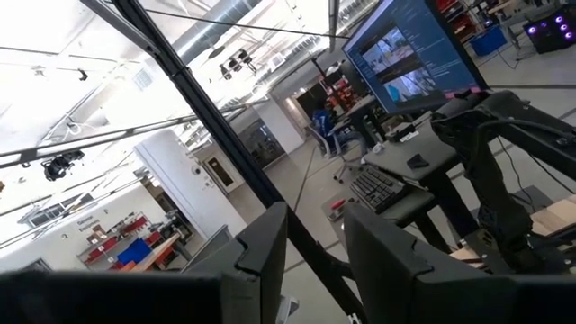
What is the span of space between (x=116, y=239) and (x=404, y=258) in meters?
5.56

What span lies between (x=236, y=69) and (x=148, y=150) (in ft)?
6.57

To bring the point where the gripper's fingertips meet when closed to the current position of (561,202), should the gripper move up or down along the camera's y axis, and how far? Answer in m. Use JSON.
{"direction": "down", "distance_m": 0.077}

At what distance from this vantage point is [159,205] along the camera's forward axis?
5.09 m

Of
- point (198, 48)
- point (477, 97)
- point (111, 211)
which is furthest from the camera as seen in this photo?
point (111, 211)

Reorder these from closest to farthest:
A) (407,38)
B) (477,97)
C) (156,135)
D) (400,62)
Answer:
(477,97) → (407,38) → (400,62) → (156,135)

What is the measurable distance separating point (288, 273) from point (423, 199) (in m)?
2.53

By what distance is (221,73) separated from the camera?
16.444ft

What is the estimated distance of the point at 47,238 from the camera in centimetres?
437.2

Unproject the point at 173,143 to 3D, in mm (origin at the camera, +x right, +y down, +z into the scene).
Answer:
(-1763, -303, 4486)

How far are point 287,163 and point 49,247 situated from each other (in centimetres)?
405.4

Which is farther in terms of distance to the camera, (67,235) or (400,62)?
(67,235)

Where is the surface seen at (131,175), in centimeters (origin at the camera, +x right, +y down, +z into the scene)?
(-264.9, 20.0, 493.9)

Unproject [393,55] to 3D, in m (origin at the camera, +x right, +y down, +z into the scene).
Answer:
(0.386, -0.394, 1.061)

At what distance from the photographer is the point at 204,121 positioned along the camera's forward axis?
0.60 m

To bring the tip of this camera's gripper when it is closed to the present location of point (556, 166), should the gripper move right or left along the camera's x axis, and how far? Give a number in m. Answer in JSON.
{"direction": "right", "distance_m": 0.317}

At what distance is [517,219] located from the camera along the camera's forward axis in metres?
0.55

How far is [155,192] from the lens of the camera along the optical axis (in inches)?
201.14

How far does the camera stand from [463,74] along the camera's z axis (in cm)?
81.1

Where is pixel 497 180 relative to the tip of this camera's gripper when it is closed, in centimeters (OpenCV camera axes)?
(37.3, 1.3, 42.1)

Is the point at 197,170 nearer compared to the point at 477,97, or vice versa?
the point at 477,97

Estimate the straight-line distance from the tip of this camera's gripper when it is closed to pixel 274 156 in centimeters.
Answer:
554.6

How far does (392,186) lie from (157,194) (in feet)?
15.85

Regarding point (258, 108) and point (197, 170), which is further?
point (258, 108)

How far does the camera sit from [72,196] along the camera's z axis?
4.54m

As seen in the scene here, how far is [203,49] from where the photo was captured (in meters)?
3.63

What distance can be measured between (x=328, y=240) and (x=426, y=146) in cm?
201.4
